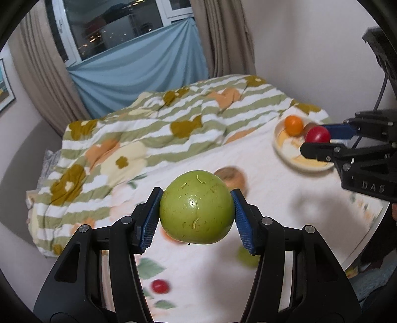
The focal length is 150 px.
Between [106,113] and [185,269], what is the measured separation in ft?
5.307

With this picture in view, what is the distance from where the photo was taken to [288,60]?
31.70 inches

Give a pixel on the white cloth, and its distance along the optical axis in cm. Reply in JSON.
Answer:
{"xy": [211, 159], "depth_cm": 39.0}

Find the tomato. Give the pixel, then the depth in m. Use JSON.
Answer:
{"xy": [318, 135], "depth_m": 0.130}

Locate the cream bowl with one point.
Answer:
[281, 147]

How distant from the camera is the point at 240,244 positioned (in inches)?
9.16

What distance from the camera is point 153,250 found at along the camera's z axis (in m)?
0.254

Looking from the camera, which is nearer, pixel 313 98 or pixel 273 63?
pixel 313 98

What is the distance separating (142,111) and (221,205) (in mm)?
1037

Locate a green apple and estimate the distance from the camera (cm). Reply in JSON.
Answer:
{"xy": [197, 207], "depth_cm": 8.1}

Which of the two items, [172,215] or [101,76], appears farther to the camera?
[101,76]

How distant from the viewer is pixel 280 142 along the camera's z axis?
0.364 metres

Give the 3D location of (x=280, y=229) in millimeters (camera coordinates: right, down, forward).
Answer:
(44, 41, 65)

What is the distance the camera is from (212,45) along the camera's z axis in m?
1.150

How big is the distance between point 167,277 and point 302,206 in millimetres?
298

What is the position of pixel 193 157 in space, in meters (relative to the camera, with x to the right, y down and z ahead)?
(-0.012, 0.015, 0.415)

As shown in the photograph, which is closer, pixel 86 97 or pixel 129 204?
pixel 129 204

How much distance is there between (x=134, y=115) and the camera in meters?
0.928

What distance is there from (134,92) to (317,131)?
5.100ft

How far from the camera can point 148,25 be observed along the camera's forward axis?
3.252ft

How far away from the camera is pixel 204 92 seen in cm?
101.2
